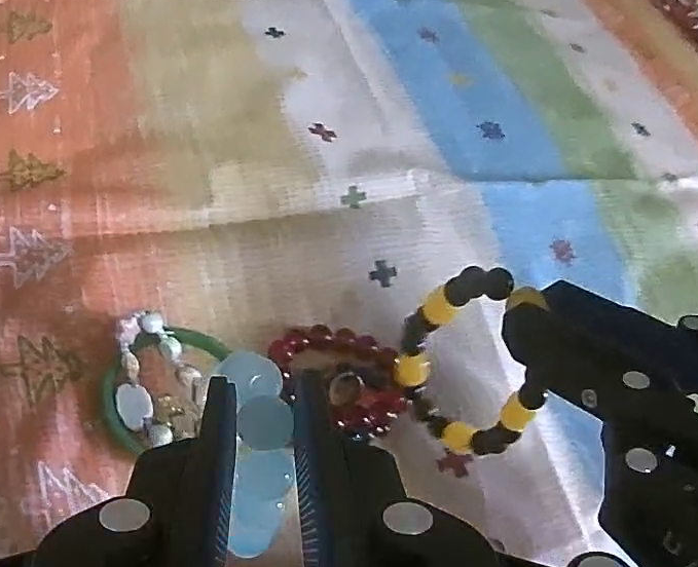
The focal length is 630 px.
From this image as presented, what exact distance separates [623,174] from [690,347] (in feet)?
1.261

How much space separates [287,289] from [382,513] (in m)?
0.261

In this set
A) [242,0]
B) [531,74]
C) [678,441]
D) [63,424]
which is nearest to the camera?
[678,441]

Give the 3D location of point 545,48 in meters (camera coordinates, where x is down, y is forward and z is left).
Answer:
(-0.224, 0.569, -0.198)

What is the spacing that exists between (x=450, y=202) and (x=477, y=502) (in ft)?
0.624

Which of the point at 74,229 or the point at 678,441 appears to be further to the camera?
the point at 74,229

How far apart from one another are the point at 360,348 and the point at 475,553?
25.6cm

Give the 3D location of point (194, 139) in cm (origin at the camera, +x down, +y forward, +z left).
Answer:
(-8.9, 37.6, 9.5)

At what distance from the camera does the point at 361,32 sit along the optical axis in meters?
0.487

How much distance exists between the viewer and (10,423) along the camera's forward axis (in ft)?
0.830

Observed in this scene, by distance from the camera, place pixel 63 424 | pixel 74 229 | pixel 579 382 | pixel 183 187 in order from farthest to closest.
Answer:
pixel 183 187 > pixel 74 229 > pixel 63 424 > pixel 579 382

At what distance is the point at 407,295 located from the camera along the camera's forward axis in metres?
0.359

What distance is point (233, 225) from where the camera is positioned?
349mm

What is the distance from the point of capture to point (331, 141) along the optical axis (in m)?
0.405

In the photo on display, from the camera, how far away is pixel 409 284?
1.190ft

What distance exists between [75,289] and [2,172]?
0.093 m

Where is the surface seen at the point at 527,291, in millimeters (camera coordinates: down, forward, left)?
(3, 184, -54)

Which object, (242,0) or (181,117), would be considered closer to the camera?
(181,117)

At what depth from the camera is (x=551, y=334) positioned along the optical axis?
0.165 meters

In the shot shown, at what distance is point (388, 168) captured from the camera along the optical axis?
406mm

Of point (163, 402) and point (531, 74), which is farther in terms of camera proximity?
point (531, 74)

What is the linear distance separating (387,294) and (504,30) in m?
0.347

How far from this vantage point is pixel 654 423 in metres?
0.125
